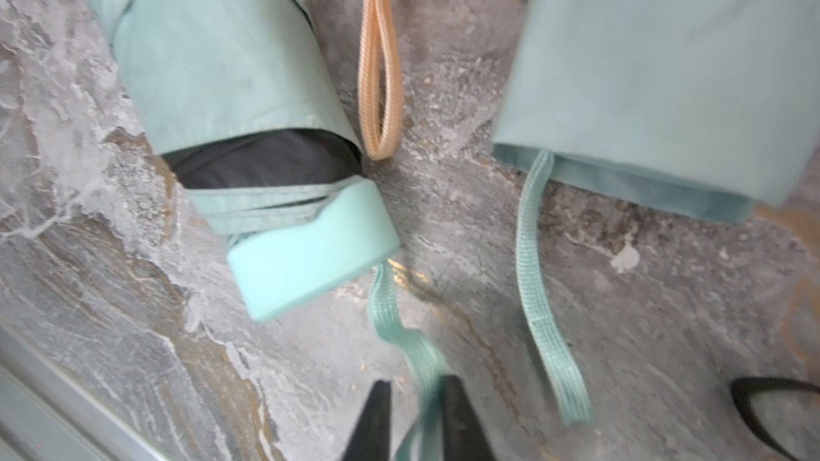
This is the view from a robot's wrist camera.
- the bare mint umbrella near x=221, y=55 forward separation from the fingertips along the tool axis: 0.044 m
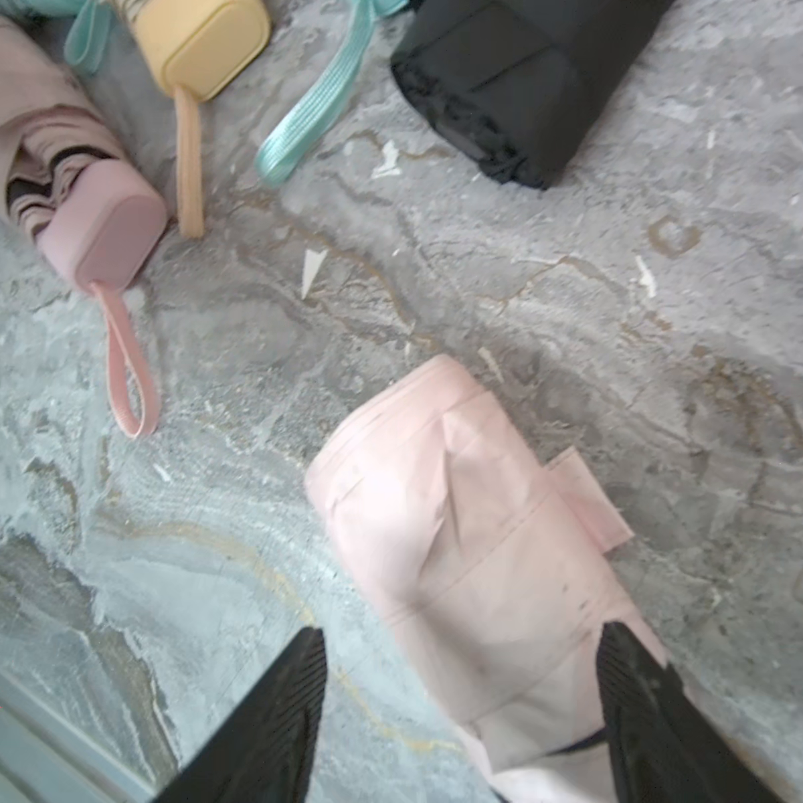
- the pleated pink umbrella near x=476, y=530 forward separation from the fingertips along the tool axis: 0.026 m
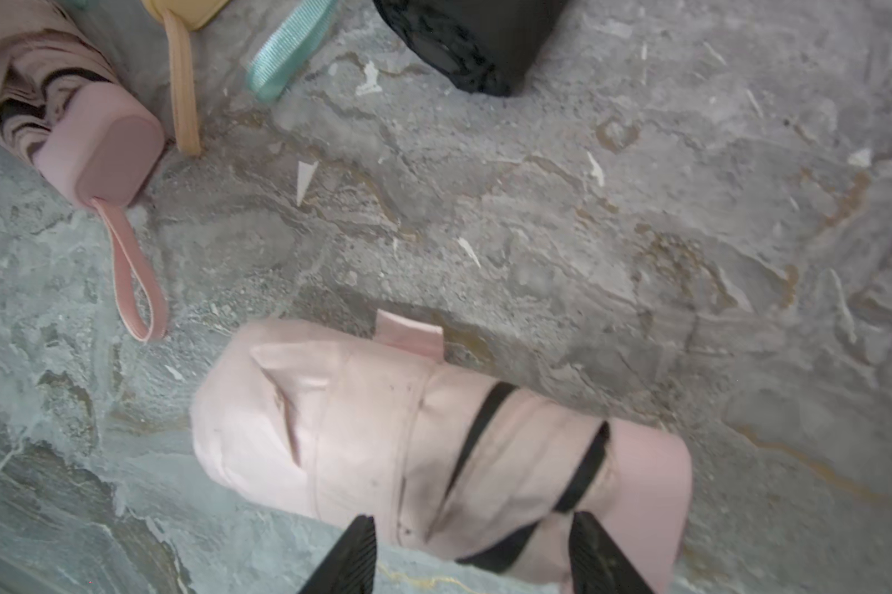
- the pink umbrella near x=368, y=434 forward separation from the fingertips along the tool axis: 0.024 m
